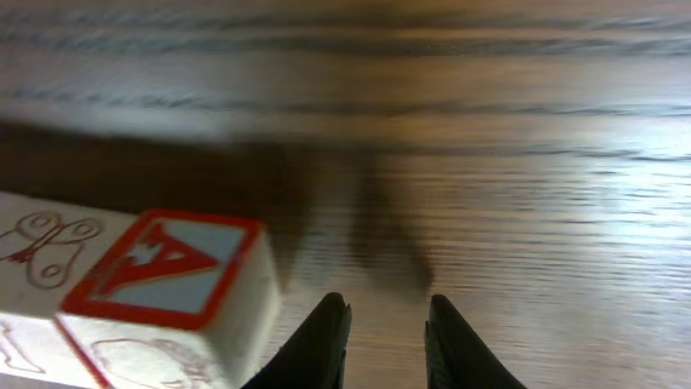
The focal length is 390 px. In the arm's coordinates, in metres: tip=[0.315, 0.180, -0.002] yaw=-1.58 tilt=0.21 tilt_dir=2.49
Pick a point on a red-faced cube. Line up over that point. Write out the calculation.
Red-faced cube: at (167, 314)
Going straight down, the gripper lands at: (387, 288)
Offset right in the picture ≈ -0.038 m
Offset up in the picture ≈ 0.019 m (measured parallel to the ground, though from here the point appears below the landing spot)
Picture right, in the arm's axes = (cos(yaw), sin(yaw)) = (cos(-1.58), sin(-1.58)) = (-0.009, -1.000)
Picture up, in the arm's axes = (-sin(yaw), cos(yaw)) = (1.000, -0.009)
Move = offset right · picture right + offset up · picture up = -0.038 · (-0.009, -1.000) + 0.019 · (1.000, -0.009) = (0.019, 0.038) m
Goal = tip + move = (0.315, 0.180) + (0.019, 0.038) = (0.334, 0.218) m
Length of the move = √(0.019² + 0.038²) = 0.042 m
Lined up before moving (within 0.02 m)? 0.042 ≥ 0.02, so no
